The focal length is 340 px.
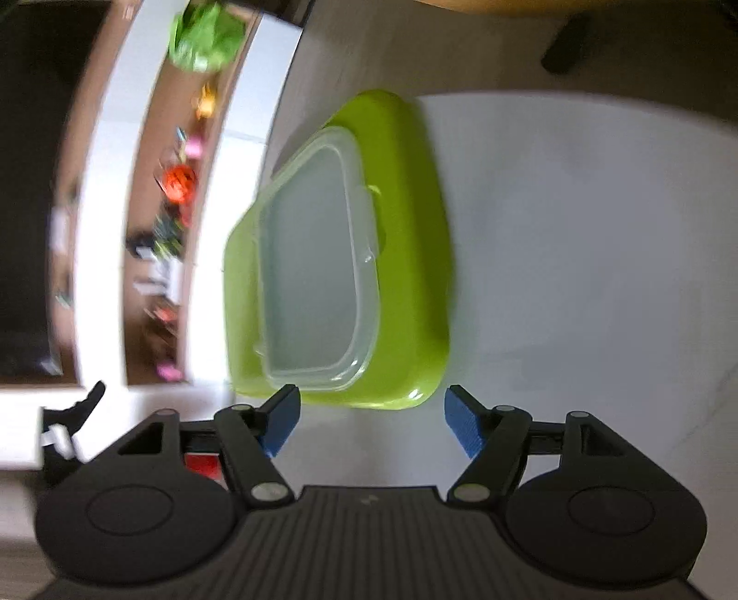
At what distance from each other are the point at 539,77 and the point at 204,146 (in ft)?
4.157

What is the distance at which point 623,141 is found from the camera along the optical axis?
128mm

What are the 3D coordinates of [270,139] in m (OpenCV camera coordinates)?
(-0.423, -0.741, 1.259)

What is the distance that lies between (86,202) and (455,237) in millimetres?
1374

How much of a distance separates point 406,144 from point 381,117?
0.032 meters

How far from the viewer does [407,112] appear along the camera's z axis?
0.229 meters

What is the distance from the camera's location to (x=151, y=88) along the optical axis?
88.8cm

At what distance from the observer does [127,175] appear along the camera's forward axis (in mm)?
979

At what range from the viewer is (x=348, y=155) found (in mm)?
244

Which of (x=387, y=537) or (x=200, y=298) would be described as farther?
(x=200, y=298)

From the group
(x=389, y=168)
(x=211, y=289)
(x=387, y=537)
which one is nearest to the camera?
(x=387, y=537)

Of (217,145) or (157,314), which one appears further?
(157,314)

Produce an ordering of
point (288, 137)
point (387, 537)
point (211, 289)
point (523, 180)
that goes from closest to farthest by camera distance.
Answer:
1. point (387, 537)
2. point (523, 180)
3. point (288, 137)
4. point (211, 289)

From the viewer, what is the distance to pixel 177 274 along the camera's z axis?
54.75 inches

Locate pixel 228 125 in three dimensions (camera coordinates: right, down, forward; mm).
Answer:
(-578, -770, 1144)

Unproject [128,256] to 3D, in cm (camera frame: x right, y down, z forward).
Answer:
(-114.6, -28.5, 131.0)

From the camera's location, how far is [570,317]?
0.156 m

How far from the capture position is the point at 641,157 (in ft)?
0.401

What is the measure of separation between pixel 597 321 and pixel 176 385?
1.678 meters

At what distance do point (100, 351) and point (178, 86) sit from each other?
1214 millimetres

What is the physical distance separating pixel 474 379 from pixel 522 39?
72.9 cm

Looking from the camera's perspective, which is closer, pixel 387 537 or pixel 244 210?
pixel 387 537

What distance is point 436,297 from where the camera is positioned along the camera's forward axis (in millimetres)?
209
